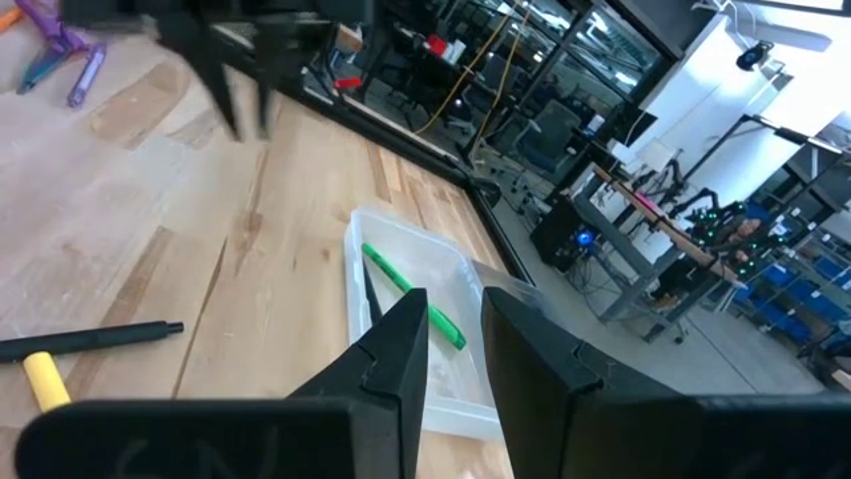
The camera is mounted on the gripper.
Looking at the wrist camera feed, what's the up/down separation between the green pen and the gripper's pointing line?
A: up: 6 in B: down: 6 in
B
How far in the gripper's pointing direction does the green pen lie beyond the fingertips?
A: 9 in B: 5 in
A
